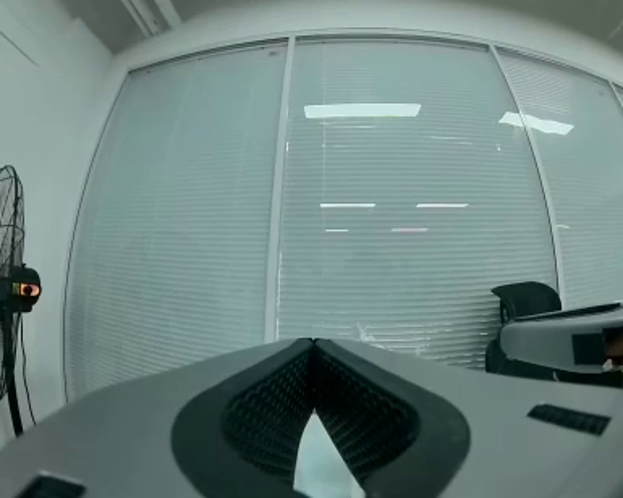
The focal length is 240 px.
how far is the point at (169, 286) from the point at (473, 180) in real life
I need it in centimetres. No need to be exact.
124 centimetres
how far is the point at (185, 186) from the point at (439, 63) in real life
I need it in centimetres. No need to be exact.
131 centimetres
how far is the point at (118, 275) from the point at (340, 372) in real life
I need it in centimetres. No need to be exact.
118 centimetres
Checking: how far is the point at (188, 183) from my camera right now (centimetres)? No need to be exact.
93 centimetres
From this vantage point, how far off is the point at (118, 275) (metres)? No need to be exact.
0.92 metres
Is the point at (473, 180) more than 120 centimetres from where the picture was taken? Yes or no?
no
